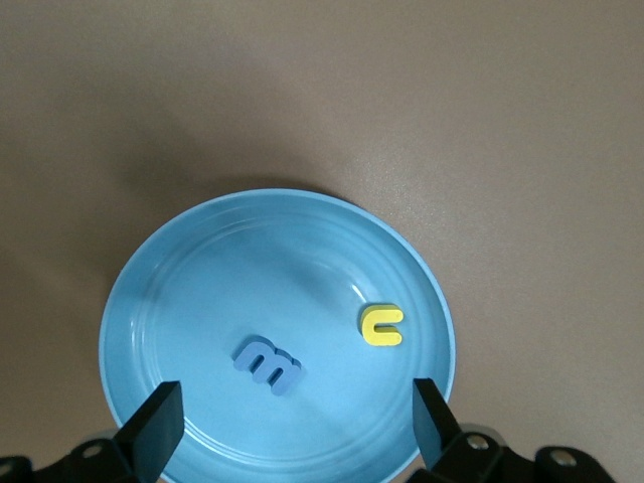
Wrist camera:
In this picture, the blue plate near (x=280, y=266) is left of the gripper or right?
left
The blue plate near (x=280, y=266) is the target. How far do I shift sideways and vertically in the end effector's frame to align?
left: 0.5 in; up: 1.5 in
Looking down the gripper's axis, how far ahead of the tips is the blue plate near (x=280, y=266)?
roughly 2.6 in
